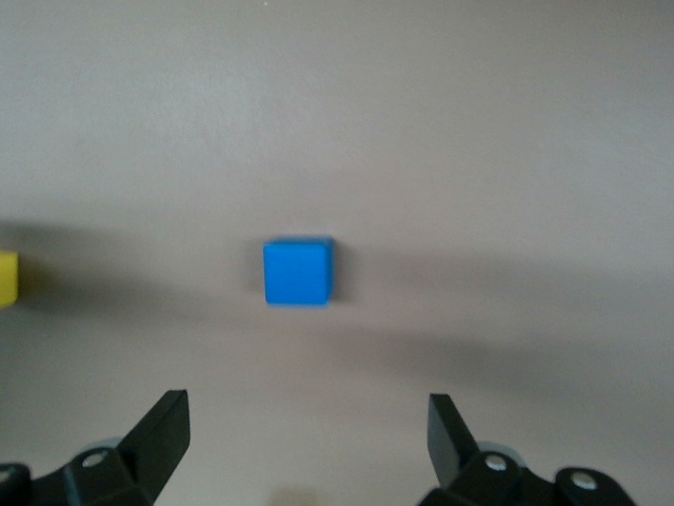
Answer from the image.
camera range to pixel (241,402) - 39.5 centimetres
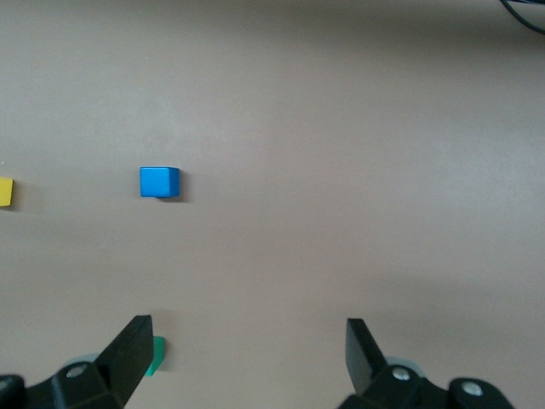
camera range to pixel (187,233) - 59.5 centimetres
